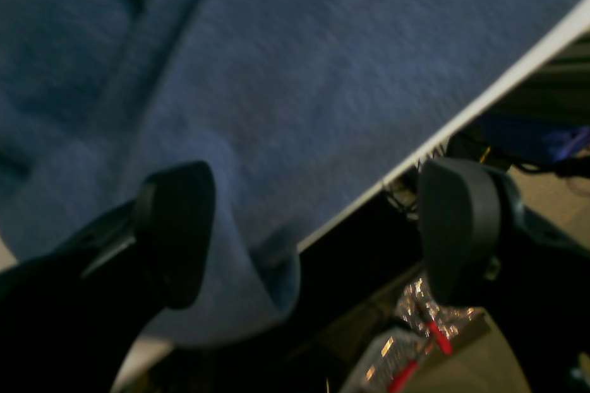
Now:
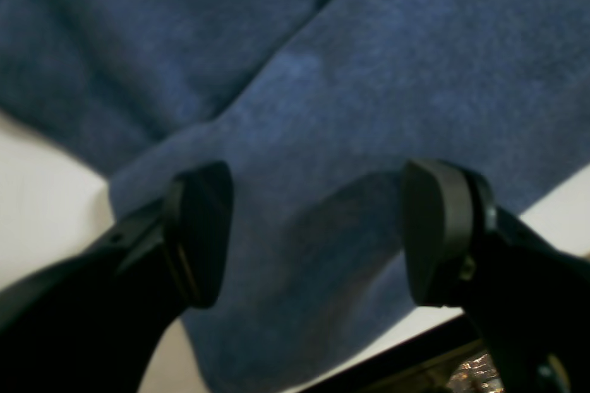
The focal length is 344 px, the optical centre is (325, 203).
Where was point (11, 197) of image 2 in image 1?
out of view
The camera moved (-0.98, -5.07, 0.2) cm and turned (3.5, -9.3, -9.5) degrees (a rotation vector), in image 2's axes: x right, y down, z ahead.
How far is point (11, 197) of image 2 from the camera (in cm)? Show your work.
Same point in image 1: out of view, so can't triangulate
Depth by eye: about 17.6 cm
